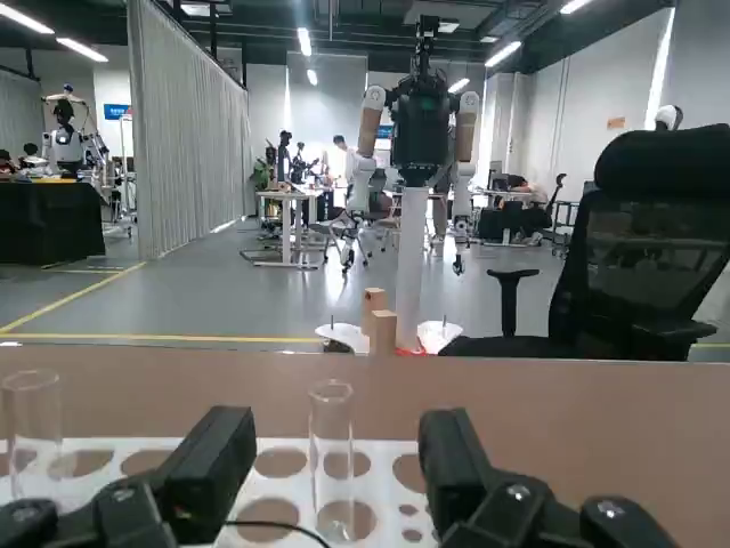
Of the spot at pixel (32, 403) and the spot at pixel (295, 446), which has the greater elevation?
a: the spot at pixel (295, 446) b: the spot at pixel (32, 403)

b: the spot at pixel (32, 403)

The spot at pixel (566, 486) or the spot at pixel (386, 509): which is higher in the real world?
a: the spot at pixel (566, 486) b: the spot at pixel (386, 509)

b: the spot at pixel (386, 509)

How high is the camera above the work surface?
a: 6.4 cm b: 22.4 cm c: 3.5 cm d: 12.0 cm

b: 22.4 cm

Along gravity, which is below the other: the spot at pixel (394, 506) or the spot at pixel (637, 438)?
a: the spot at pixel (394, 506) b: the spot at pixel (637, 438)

b: the spot at pixel (637, 438)

